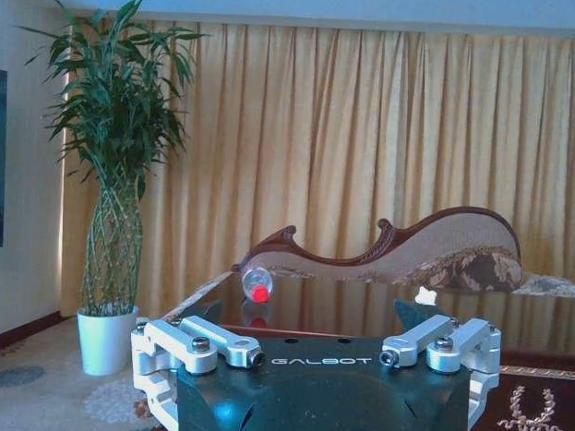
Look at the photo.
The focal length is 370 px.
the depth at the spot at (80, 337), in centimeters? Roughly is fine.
203 centimeters.
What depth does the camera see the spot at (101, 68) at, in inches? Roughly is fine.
78 inches.
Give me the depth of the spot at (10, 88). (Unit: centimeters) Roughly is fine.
230 centimeters.
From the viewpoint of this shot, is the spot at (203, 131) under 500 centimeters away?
Yes.
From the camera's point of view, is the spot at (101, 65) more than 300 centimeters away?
No.
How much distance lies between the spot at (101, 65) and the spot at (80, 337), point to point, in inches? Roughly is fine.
60 inches.
